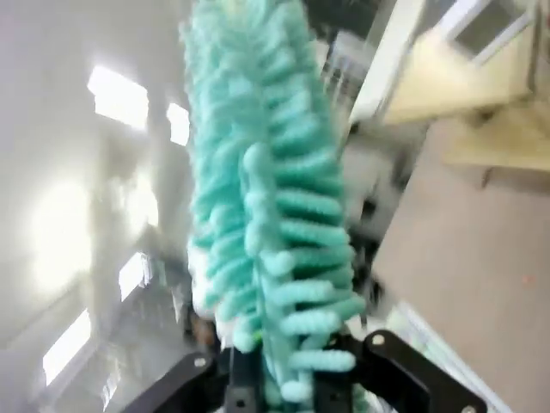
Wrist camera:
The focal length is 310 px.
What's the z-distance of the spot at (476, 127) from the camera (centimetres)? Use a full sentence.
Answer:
In camera coordinates, the spot at (476, 127) has a depth of 53.9 centimetres.
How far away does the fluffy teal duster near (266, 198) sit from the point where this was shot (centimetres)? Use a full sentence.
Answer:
The estimated depth of the fluffy teal duster near (266, 198) from the camera is 10.6 centimetres.
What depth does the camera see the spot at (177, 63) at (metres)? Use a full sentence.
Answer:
Along the camera's viewing axis, the spot at (177, 63) is 2.859 metres out.
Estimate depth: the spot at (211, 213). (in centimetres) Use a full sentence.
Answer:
Relative to the camera, the spot at (211, 213) sits at a depth of 11.7 centimetres.
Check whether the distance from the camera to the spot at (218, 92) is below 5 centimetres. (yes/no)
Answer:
No.
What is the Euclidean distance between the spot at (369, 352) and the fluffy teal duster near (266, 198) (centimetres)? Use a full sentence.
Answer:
The actual distance between the spot at (369, 352) and the fluffy teal duster near (266, 198) is close to 6.5 centimetres.
